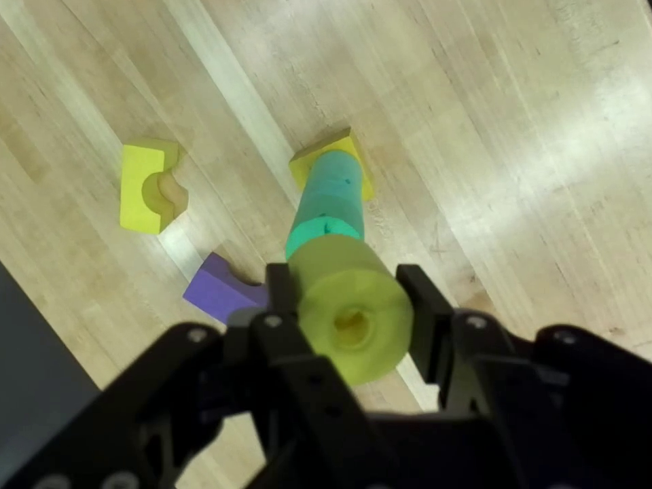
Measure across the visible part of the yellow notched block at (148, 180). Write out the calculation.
True size ≈ 8.0 cm
Opposite edges: (145, 232), (151, 139)
Apparent size = √((151 − 145)² + (232 − 139)²) = 93 px
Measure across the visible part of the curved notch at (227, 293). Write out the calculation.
True size ≈ 4.2 cm
Opposite edges: (212, 316), (238, 278)
Apparent size = √((238 − 212)² + (316 − 278)²) = 46 px
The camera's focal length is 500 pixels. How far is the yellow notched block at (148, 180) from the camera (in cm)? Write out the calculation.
Distance from the camera = focal length × true size ÷ apparent size = 500 × 8.0 ÷ 93 = 43.0 cm
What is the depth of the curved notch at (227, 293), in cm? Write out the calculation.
Distance from the camera = focal length × true size ÷ apparent size = 500 × 4.2 ÷ 46 = 45.7 cm
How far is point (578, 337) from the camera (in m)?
0.116
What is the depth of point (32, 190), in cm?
49.4
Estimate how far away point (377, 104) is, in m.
0.398
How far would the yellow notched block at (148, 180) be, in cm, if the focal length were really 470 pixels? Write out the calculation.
Distance from the camera = focal length × true size ÷ apparent size = 470 × 8.0 ÷ 93 = 40.4 cm
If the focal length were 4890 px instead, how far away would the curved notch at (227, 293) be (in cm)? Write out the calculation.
Distance from the camera = focal length × true size ÷ apparent size = 4890 × 4.2 ÷ 46 = 446.5 cm
